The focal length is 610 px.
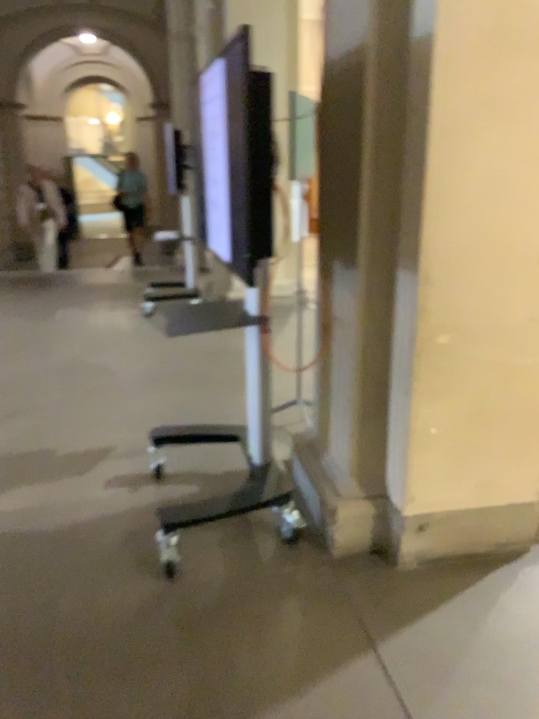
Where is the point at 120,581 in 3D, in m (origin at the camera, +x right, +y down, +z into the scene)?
(-0.55, 0.85, 2.24)

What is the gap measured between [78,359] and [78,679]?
10.6ft

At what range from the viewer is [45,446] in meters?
3.34

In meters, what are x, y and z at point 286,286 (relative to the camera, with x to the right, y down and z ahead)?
(0.09, -0.34, 3.16)

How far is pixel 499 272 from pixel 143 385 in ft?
9.17

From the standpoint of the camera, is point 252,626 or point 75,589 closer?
point 252,626

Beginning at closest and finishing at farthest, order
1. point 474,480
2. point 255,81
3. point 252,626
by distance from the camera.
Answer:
point 255,81
point 252,626
point 474,480

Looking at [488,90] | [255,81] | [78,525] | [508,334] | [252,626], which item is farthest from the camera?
[78,525]

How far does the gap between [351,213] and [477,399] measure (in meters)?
0.82

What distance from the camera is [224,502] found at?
2.42 metres

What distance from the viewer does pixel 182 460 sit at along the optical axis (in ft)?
10.5

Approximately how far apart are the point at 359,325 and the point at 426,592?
39.0 inches

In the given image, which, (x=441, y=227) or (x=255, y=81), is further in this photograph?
(x=441, y=227)

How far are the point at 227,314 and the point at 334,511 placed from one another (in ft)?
3.22

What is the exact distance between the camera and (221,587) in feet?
7.25

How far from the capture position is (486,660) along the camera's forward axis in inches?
74.2

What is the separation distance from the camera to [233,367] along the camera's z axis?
14.9 ft

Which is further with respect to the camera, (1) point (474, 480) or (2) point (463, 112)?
(1) point (474, 480)

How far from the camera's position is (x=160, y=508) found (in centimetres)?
258

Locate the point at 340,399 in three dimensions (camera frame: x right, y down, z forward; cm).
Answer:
(28, 19, 241)

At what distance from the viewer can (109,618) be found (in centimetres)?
206

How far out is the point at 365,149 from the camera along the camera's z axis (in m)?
2.07

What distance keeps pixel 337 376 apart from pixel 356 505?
516 mm
